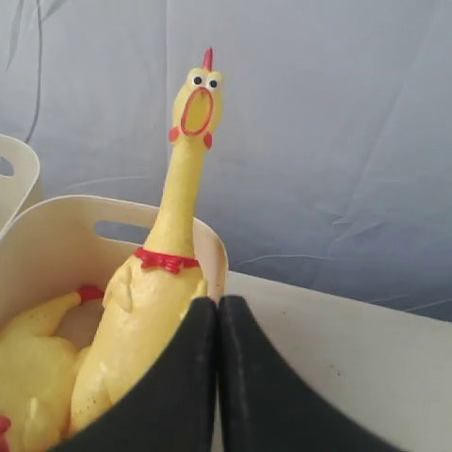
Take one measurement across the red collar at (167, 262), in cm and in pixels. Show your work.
Real size ≈ 4.1 cm
Endpoints: (136, 256), (190, 267)
Size in the image = √((190 − 136)² + (267 − 256)²) = 55 px
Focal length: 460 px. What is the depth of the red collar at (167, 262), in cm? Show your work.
Depth = focal length × real size / size in the image = 460 × 4.1 / 55 = 34.3 cm
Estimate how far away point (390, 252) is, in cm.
64.7
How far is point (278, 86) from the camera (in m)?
0.508
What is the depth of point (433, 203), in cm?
57.0
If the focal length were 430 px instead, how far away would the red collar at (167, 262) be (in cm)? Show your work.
Depth = focal length × real size / size in the image = 430 × 4.1 / 55 = 32.1 cm
